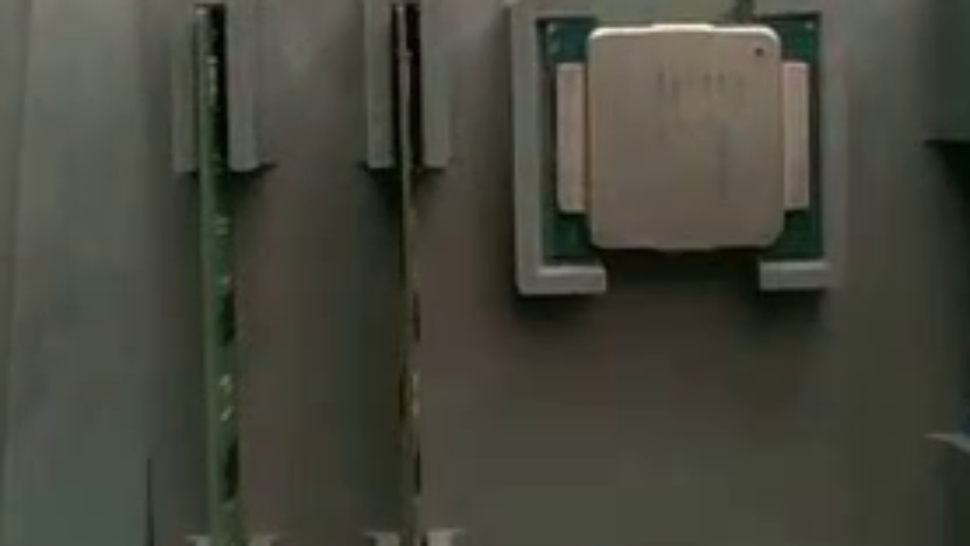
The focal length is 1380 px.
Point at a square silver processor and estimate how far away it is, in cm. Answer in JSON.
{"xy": [684, 96], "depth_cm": 26.4}
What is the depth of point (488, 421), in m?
0.276
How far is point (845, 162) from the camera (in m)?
0.268
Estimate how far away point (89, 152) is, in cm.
28.4
